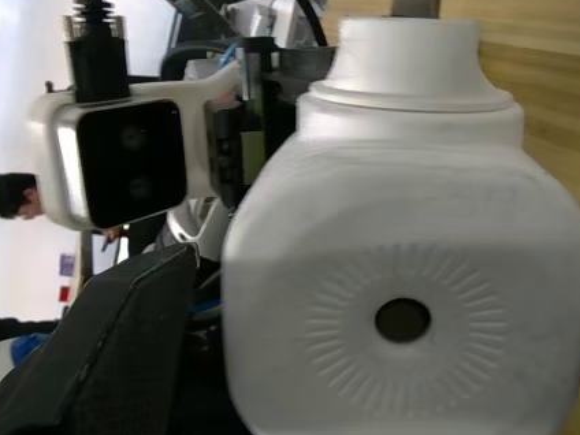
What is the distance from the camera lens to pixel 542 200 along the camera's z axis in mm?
77

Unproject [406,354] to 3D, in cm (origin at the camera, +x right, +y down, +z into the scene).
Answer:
(1.9, 2.2, 8.5)

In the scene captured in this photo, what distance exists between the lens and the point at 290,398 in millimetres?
89

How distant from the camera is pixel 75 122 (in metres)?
0.17

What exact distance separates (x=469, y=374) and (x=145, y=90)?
161 millimetres

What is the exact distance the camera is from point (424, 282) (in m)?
0.08

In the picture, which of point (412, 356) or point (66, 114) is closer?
point (412, 356)

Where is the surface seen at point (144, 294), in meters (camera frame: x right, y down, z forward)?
(-0.022, 0.012, 0.084)

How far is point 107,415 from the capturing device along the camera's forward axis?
0.07 metres

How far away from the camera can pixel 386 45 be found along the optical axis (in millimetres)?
80

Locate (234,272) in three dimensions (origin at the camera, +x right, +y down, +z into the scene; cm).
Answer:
(-0.8, 0.8, 8.3)

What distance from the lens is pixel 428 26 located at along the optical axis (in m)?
0.08

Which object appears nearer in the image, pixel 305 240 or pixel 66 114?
pixel 305 240

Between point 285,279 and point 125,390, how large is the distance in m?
0.03

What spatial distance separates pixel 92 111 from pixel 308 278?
126 mm

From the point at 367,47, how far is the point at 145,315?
0.05 metres

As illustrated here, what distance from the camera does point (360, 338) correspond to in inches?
3.36

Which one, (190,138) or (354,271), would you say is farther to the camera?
(190,138)

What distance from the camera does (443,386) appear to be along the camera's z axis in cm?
8.5
